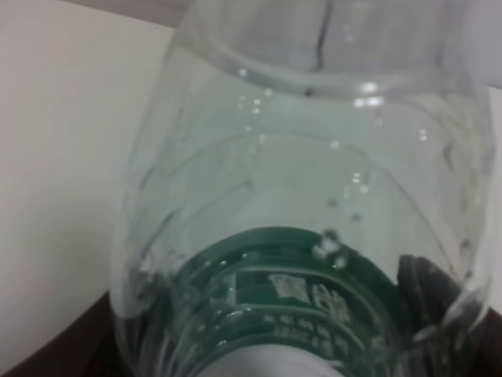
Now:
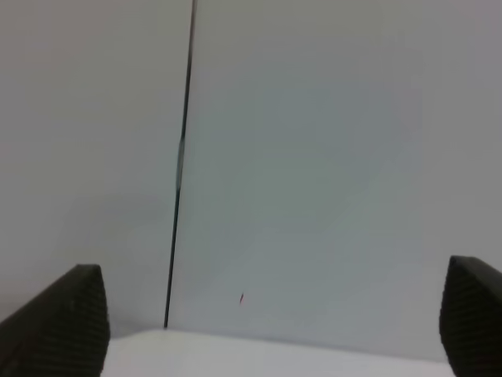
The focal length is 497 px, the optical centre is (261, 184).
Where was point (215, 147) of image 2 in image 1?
out of view
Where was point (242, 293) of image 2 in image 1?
moved
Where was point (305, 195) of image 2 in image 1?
out of view
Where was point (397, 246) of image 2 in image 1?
out of view
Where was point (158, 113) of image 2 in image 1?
out of view
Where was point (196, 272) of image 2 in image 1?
out of view
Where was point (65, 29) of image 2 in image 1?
out of view
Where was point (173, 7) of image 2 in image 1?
out of view
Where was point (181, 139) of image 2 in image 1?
out of view
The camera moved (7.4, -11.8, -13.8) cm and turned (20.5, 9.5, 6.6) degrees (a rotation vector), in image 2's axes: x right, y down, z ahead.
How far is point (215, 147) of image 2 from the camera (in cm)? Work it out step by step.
Same point in image 1: out of view, so can't triangulate
Depth by eye: about 45.4 cm
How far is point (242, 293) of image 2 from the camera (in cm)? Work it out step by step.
Same point in image 1: it moved, so can't triangulate
Depth by eye: about 10.0 cm
